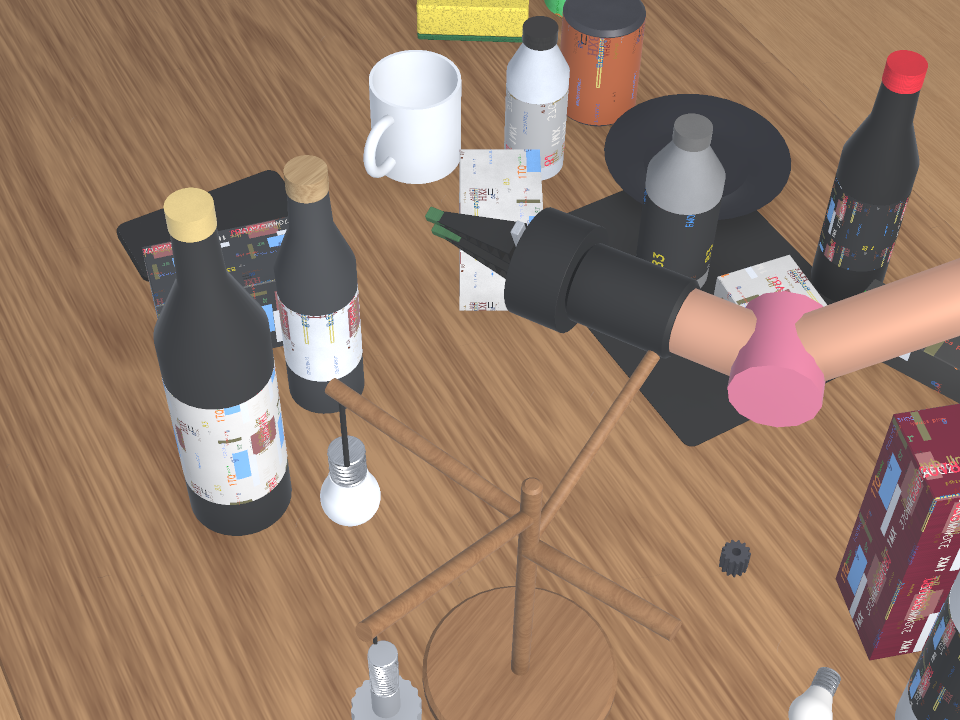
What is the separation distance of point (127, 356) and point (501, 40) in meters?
0.51

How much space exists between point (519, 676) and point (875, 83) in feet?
6.42

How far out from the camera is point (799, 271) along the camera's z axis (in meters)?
1.28

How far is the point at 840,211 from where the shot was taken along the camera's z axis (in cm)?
122.9

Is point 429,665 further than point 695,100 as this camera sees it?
No

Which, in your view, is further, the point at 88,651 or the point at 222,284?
the point at 88,651

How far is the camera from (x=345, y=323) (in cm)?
114.3

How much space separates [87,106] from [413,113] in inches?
13.18

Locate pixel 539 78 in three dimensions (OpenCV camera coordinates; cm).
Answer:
(5.0, -23.7, 130.1)

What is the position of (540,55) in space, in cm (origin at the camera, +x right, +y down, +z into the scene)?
(5.1, -25.5, 129.3)

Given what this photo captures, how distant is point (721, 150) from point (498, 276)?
285mm

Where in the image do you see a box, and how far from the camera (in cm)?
(906, 534), 97.9 cm

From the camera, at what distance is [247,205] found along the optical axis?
4.425 ft

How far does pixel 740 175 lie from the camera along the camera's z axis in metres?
1.39

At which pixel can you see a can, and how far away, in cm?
[602, 57], 136.7 cm

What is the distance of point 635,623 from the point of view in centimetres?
109.4

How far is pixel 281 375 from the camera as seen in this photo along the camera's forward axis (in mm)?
1236

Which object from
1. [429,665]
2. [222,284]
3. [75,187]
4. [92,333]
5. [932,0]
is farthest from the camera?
[932,0]

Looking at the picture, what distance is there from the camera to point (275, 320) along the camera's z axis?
1.23 metres
